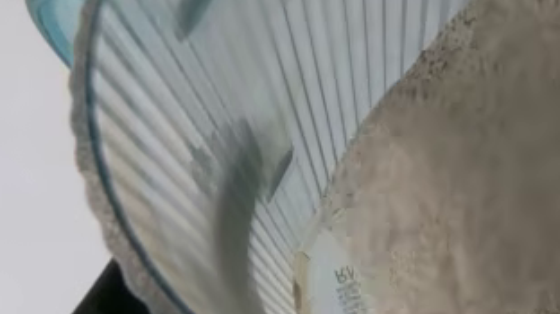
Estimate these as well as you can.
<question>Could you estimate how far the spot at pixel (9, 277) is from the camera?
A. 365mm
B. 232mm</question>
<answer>A.</answer>
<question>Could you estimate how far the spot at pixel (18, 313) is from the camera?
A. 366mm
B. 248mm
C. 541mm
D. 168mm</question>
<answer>A.</answer>
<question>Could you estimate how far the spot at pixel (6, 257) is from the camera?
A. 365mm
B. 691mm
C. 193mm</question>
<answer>A.</answer>
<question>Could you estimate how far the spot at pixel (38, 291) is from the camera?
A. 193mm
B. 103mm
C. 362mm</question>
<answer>C.</answer>
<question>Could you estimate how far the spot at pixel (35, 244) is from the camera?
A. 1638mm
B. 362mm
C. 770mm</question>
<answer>B.</answer>
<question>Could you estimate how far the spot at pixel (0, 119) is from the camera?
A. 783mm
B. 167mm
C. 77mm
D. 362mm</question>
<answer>D.</answer>
